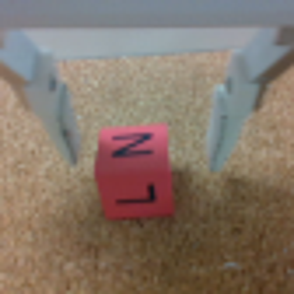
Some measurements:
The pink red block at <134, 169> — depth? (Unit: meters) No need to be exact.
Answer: 0.17m.
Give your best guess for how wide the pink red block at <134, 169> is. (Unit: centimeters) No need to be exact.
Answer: 3cm.
